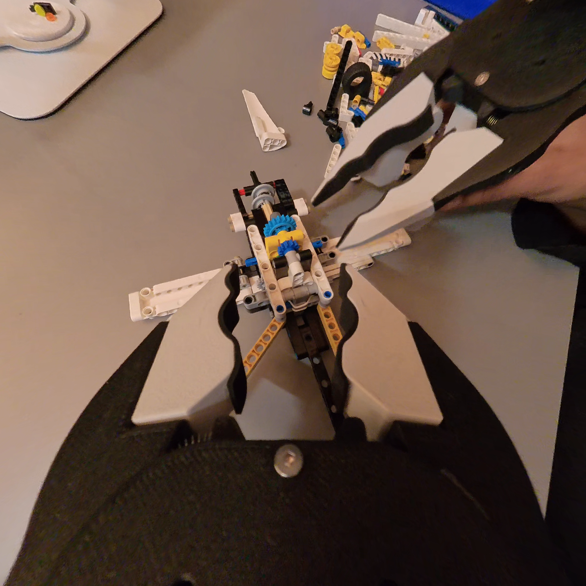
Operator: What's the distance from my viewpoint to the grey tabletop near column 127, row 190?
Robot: The grey tabletop near column 127, row 190 sits about 22.2 centimetres away.
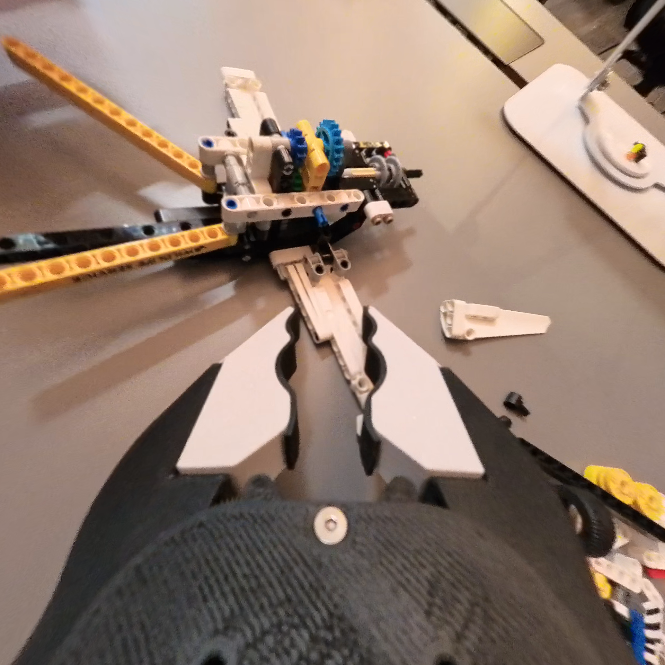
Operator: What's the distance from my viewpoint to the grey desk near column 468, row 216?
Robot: The grey desk near column 468, row 216 sits about 21.3 centimetres away.
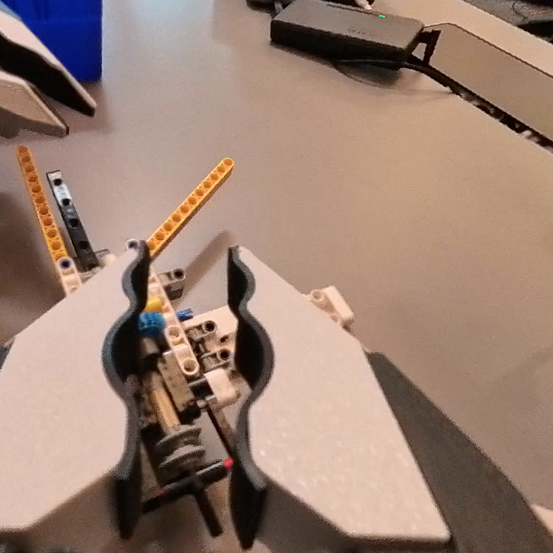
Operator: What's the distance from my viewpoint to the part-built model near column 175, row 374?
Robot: The part-built model near column 175, row 374 sits about 18.6 centimetres away.
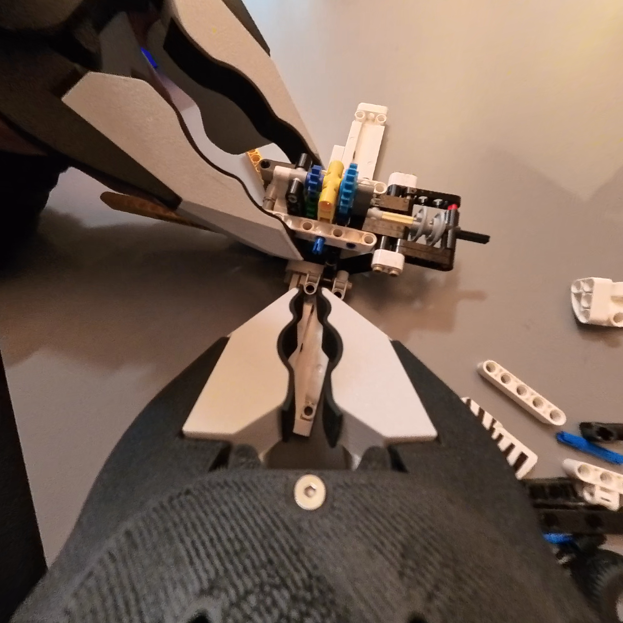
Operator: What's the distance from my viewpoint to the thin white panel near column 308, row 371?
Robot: The thin white panel near column 308, row 371 sits about 14.9 centimetres away.
